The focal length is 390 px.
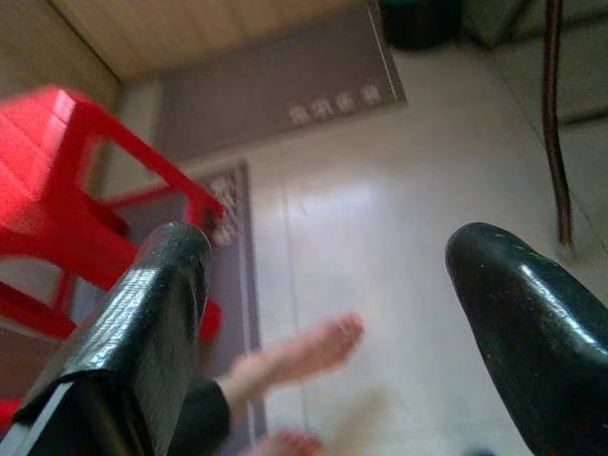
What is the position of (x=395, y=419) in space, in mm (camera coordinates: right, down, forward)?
(144, 310, 620)

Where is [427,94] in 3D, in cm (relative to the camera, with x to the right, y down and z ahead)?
(29.3, -31.6, 93.0)

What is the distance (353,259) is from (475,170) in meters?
0.321

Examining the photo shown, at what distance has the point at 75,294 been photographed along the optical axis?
3.098ft

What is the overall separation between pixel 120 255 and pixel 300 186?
423 mm

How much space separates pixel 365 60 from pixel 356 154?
32.6 centimetres

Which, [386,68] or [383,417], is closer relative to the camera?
[383,417]

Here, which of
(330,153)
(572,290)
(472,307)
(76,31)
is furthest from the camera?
(76,31)

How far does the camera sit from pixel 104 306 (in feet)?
0.213

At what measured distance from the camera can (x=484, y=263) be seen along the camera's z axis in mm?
84

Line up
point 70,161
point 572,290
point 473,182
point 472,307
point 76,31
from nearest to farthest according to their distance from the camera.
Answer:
point 572,290
point 472,307
point 70,161
point 473,182
point 76,31

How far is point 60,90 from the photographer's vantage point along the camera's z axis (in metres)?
0.622

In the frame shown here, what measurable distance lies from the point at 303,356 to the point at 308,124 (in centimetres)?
62.5

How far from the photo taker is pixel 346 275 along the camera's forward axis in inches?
30.59

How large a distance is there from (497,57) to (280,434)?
0.937 m

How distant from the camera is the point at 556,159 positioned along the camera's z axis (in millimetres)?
613

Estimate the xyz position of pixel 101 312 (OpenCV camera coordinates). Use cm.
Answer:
(-3.4, 1.4, 6.4)

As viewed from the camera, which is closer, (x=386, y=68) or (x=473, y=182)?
(x=473, y=182)

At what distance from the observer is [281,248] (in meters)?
0.854

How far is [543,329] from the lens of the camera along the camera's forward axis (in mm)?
64

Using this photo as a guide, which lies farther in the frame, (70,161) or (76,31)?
(76,31)

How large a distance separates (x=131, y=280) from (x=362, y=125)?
3.023 ft

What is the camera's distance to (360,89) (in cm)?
101.0
